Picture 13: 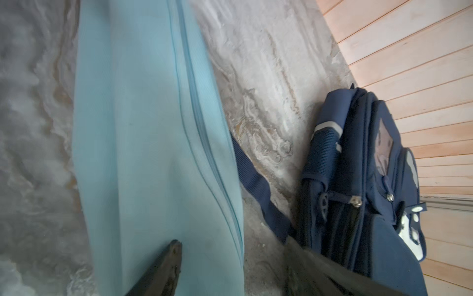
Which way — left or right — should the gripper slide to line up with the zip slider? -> Right
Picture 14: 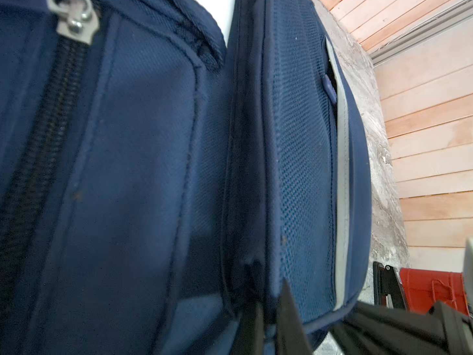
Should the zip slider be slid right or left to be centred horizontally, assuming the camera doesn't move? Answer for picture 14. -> Right
